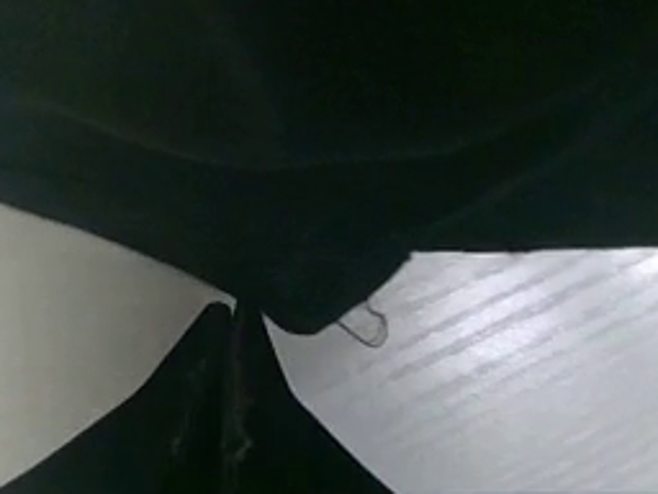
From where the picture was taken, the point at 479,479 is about 7 inches away.
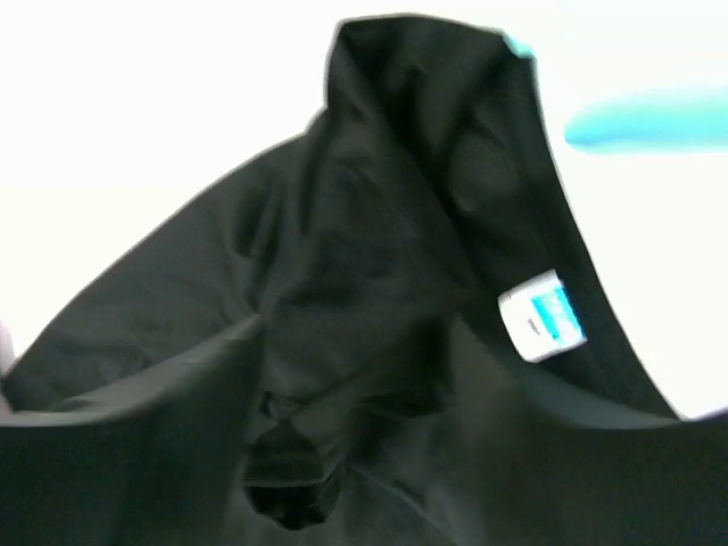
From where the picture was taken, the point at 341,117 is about 8 inches away.
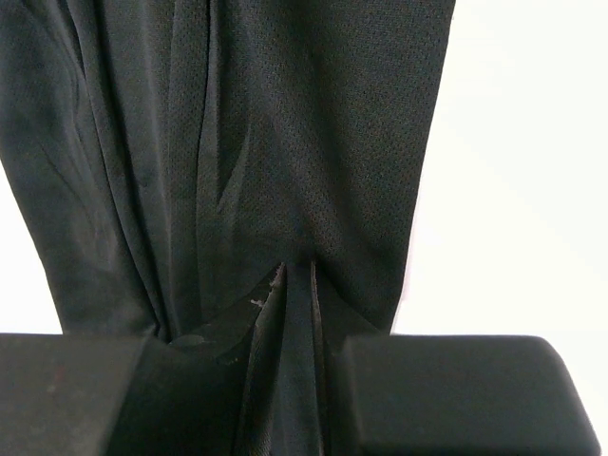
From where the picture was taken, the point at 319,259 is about 6 inches away.
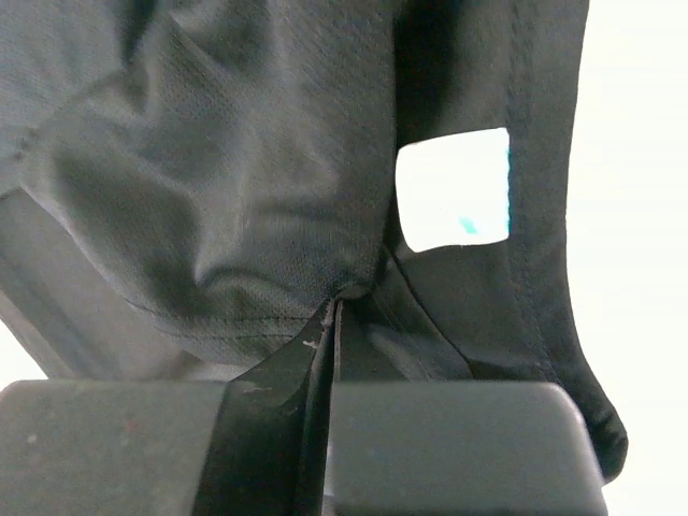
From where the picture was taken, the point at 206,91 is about 5 inches away.
